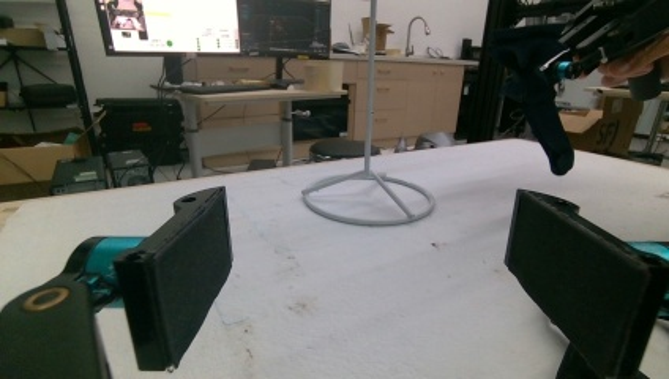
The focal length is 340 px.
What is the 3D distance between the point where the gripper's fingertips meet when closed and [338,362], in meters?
0.094

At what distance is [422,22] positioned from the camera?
324.8 centimetres

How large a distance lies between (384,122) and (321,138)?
65.5 cm

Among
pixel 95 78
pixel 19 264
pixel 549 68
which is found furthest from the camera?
pixel 95 78

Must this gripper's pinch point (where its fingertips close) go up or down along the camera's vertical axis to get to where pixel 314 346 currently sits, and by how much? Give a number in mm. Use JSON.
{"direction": "down", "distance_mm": 73}

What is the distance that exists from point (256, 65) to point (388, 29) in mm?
1325

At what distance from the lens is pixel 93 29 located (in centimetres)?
239.0

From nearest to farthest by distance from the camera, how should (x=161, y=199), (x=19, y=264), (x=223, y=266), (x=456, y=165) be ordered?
1. (x=223, y=266)
2. (x=19, y=264)
3. (x=161, y=199)
4. (x=456, y=165)

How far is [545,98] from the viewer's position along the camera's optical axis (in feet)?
0.935

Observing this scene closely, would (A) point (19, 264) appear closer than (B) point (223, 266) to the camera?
No

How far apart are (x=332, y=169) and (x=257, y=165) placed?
209.3cm

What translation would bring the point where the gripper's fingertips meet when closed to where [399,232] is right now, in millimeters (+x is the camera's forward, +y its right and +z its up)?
(184, 47, -30)

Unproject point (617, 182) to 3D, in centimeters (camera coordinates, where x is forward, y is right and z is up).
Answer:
(44.8, 37.3, 1.0)

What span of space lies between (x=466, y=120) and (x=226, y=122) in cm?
236.9

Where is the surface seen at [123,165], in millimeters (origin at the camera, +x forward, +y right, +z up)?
(1493, -925, 108)

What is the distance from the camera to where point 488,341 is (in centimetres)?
18.1

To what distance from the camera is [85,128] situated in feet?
7.245

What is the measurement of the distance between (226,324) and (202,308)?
12.5 cm

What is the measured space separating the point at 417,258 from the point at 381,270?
3.4cm

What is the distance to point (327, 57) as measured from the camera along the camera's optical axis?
6.544ft

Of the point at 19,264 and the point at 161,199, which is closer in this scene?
the point at 19,264

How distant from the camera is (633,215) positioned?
1.135ft

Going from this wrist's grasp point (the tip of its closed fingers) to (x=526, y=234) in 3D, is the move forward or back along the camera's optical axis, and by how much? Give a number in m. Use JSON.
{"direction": "back", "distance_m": 0.021}

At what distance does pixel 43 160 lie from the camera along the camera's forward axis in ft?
6.282

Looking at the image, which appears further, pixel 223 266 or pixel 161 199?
pixel 161 199

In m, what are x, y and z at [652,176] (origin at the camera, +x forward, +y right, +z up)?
(0.479, 0.447, 0.019)

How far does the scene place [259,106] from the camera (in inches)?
99.67
